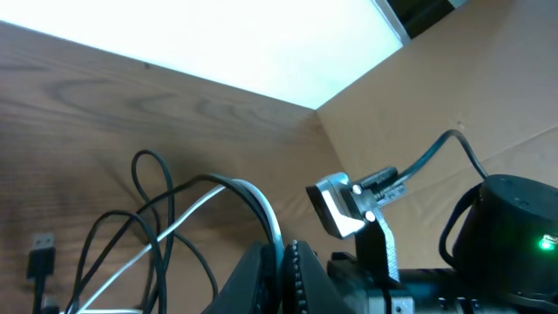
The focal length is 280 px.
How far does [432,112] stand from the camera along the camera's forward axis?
0.84 meters

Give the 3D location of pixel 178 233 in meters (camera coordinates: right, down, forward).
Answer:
(-0.146, 0.108, 0.401)

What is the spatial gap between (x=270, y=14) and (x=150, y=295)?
50.8 cm

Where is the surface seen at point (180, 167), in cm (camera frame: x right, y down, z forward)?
(-16.5, 1.6, 46.1)

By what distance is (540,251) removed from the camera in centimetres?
14.7

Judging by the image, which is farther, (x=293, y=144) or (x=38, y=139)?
(x=293, y=144)

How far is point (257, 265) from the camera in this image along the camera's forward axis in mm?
75

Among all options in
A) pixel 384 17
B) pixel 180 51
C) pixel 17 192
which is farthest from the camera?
pixel 384 17

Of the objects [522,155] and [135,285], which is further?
[522,155]

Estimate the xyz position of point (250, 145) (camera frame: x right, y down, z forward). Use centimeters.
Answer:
(-6.9, -2.8, 64.4)

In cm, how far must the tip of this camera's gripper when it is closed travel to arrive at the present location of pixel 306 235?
55.5

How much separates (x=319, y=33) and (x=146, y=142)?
1.513ft

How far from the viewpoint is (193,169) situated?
1.576ft

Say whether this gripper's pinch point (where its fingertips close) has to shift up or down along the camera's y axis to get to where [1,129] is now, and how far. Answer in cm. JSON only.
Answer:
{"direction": "up", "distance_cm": 6.4}

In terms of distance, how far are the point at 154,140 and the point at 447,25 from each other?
0.88m

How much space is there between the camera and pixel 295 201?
2.164 ft

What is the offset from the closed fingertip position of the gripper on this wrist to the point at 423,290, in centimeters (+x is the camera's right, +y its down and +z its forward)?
(9.3, 5.2, 8.7)

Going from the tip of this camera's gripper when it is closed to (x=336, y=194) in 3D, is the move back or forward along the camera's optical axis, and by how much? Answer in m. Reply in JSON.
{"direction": "forward", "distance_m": 0.092}

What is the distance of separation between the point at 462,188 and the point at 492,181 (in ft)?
2.41

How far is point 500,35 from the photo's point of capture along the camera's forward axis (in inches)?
30.11

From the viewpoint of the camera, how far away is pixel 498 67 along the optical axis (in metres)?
0.76

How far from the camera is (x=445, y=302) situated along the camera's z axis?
178mm

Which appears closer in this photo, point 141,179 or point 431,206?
point 141,179

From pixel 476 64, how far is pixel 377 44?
27.9 cm

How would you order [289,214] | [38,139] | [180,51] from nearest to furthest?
[38,139], [180,51], [289,214]

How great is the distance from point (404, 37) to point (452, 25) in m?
0.14

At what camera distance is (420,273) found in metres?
0.20
